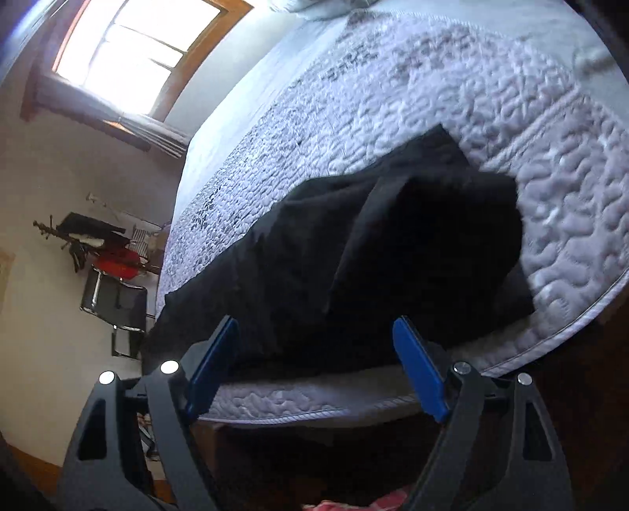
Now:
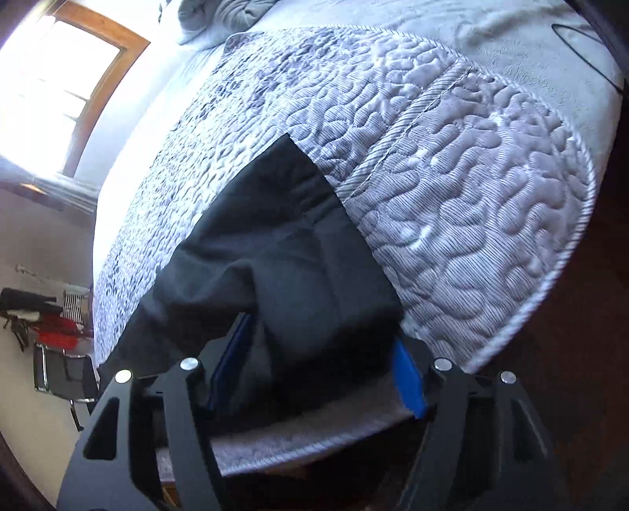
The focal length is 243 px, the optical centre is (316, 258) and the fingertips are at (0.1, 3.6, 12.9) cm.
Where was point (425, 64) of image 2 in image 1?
[553, 82]
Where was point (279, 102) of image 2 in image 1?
[427, 80]
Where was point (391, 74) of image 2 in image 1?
[529, 83]
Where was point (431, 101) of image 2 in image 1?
[559, 113]
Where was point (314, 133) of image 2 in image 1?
[465, 113]
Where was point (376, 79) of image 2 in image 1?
[517, 83]
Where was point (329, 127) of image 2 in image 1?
[479, 112]
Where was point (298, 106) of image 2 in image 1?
[449, 87]
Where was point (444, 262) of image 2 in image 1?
[564, 239]
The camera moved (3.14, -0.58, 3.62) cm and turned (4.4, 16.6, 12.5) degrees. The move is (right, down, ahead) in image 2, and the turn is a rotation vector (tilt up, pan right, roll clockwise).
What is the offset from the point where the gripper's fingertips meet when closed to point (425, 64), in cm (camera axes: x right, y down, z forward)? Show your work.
Same point in image 1: (553, 82)
Lens distortion: too large to triangulate
Depth by eye ≈ 16.1 cm
Right of the camera ≈ 10.7 cm
Down from the camera ≈ -19.0 cm
Offset = (right, down, depth) − fingertips = (10.7, -19.0, 16.1) − (0.1, 3.6, 12.9) = (10.6, -22.6, 3.2) cm
Between the fingers? no
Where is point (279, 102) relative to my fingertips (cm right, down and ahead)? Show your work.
Same point in image 1: (427, 80)
Lens distortion: too large to triangulate
Depth by eye ≈ 25.0 cm
Right of the camera ≈ -4.6 cm
Down from the camera ≈ -19.1 cm
Offset = (right, down, depth) − fingertips = (-4.6, -19.1, 25.0) − (0.1, 3.6, 12.9) = (-4.7, -22.7, 12.1) cm
Between the fingers? no
